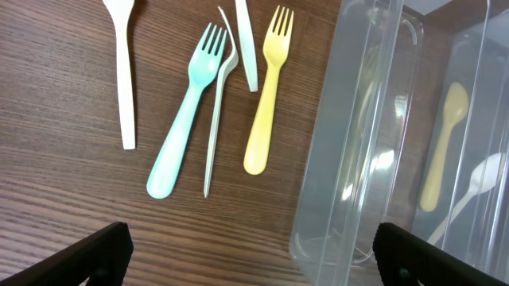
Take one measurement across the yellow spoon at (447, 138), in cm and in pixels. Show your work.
Physical size ~ 15.9 cm
Edge pixels: (430, 210), (461, 85)
Apparent size = sqrt((461 - 430)**2 + (210 - 85)**2) = 129 px
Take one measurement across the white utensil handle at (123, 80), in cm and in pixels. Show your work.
Physical size ~ 10.1 cm
Edge pixels: (120, 27), (129, 149)
Apparent size = sqrt((129 - 120)**2 + (149 - 27)**2) = 122 px
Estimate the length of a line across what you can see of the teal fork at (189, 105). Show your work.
Physical size ~ 15.4 cm
Edge pixels: (157, 198), (214, 36)
Apparent size = sqrt((214 - 157)**2 + (198 - 36)**2) = 172 px
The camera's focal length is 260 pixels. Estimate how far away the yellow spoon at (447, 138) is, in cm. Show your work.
Depth = focal length * physical size / apparent size = 260 * 15.9 / 129 = 32.0 cm
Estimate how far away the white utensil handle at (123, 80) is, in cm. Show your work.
Depth = focal length * physical size / apparent size = 260 * 10.1 / 122 = 21.5 cm
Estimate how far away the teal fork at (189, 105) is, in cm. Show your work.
Depth = focal length * physical size / apparent size = 260 * 15.4 / 172 = 23.3 cm
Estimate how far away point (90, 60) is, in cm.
21.1
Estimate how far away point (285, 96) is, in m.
0.26
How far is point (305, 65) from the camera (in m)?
0.26
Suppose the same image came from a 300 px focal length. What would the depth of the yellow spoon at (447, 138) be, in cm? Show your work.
Depth = focal length * physical size / apparent size = 300 * 15.9 / 129 = 37.0 cm
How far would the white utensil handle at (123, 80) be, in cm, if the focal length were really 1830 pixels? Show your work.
Depth = focal length * physical size / apparent size = 1830 * 10.1 / 122 = 151.5 cm
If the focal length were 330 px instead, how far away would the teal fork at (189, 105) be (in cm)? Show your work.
Depth = focal length * physical size / apparent size = 330 * 15.4 / 172 = 29.5 cm
